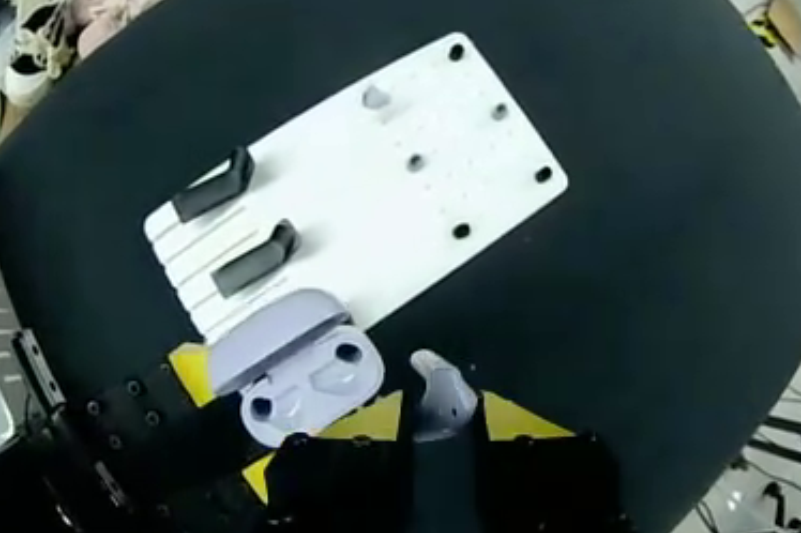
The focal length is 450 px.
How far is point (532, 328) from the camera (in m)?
0.339
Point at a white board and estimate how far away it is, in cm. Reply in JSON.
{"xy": [375, 212], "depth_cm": 32.2}
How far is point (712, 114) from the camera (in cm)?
40.6
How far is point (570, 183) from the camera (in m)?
0.361
